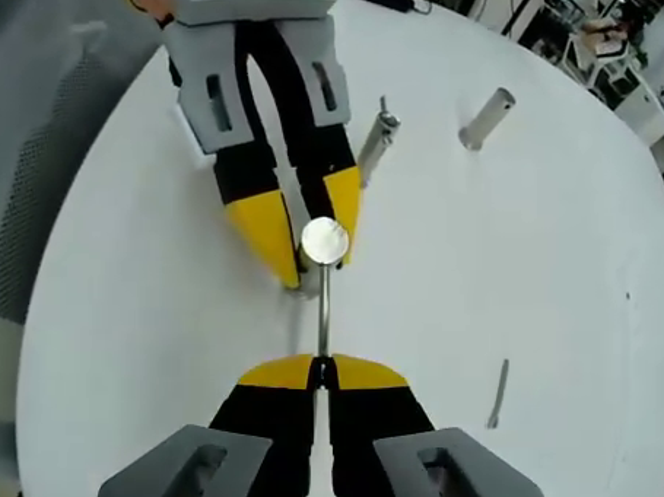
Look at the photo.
Of the two, the spot at [469, 145] and the spot at [282, 346], the one nearest the camera is the spot at [282, 346].
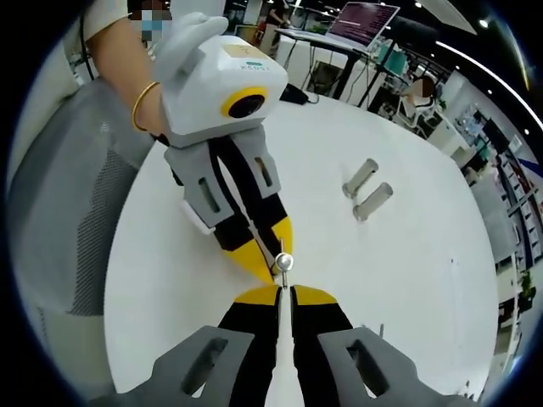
Of the two, the spot at [351, 147] and the spot at [250, 297], the one nearest the camera is the spot at [250, 297].
